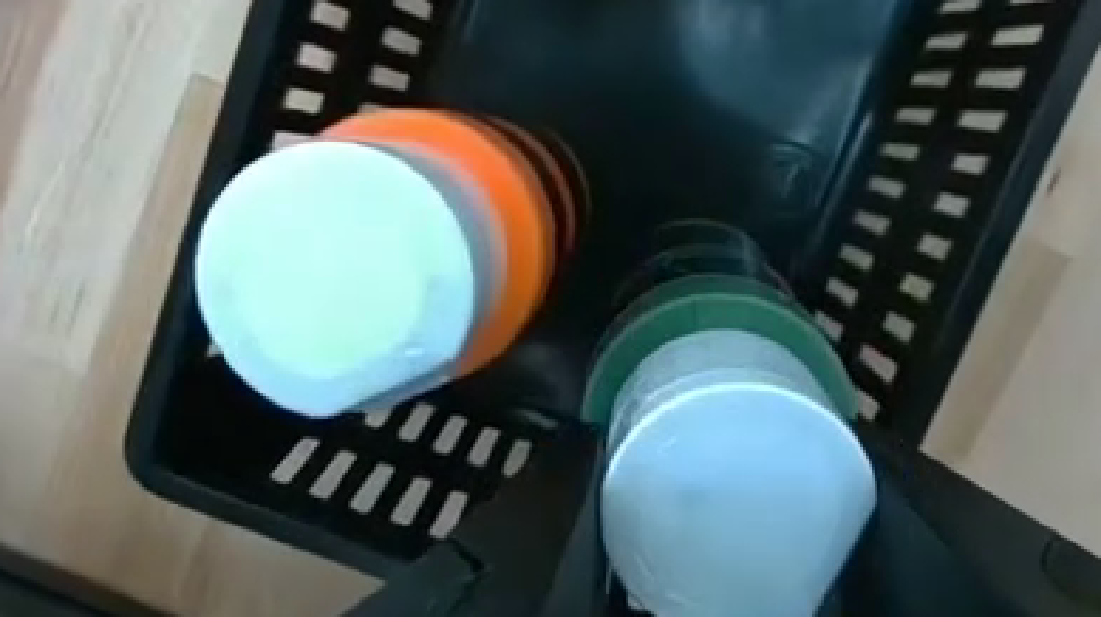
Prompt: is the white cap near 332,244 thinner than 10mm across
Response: no

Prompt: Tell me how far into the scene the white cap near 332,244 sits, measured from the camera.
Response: around 82mm

